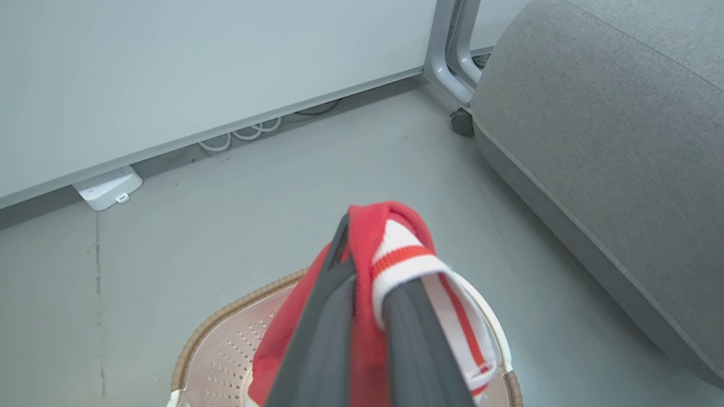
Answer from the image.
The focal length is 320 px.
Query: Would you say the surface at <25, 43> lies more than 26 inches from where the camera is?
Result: No
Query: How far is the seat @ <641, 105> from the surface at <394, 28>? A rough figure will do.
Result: Approx. 17 inches
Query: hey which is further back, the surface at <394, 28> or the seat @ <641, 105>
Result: The surface at <394, 28>
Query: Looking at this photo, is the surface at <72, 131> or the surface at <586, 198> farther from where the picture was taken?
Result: The surface at <72, 131>
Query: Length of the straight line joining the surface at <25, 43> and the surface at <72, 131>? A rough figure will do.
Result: Approx. 5 inches
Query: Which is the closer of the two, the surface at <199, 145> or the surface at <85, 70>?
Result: The surface at <85, 70>
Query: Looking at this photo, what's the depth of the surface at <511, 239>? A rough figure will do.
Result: Approx. 22 inches
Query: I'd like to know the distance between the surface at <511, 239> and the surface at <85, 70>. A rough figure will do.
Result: Approx. 27 inches
